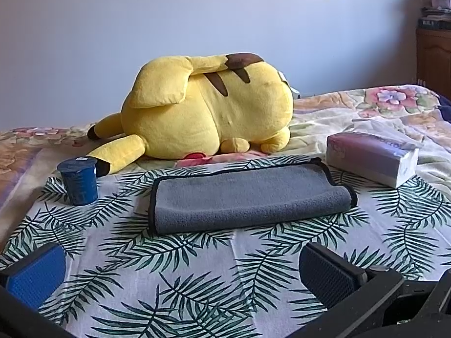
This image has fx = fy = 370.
Operator: With y measured upward from the image's bottom edge, which of the blue cup or the yellow plush toy comes first when sorting by y descending? Format: JSON
Robot: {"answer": "the yellow plush toy"}
Operator: Which of the two gets the smaller horizontal pixel coordinate, the blue cup or the yellow plush toy? Format: JSON
Robot: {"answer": "the blue cup"}
Operator: To stack the yellow plush toy on top of the blue cup, which way across the picture must the yellow plush toy be moved, right or left? Format: JSON
Robot: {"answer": "left"}
Operator: If fog creeps into the image from the bottom edge, which of the blue cup or the yellow plush toy is swallowed first? Format: JSON
Robot: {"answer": "the blue cup"}
